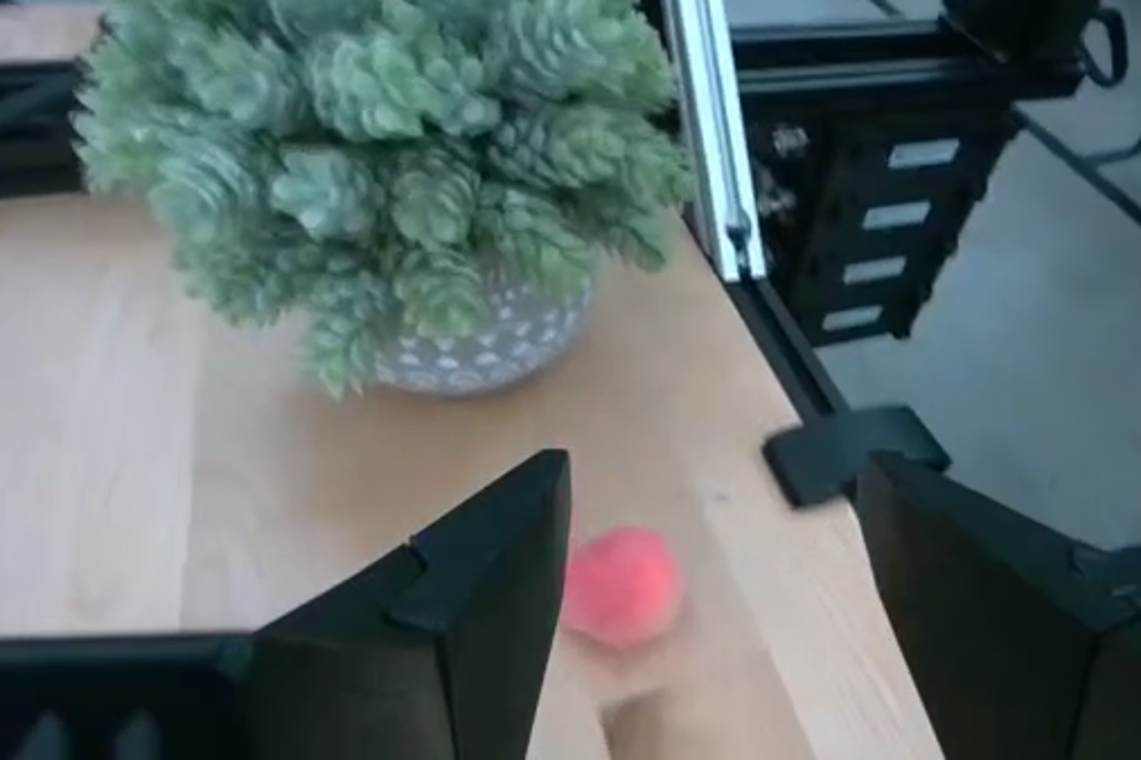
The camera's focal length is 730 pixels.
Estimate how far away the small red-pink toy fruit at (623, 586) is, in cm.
18.1
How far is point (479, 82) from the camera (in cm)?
15.8
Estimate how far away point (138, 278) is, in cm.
26.2
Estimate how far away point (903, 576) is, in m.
0.092
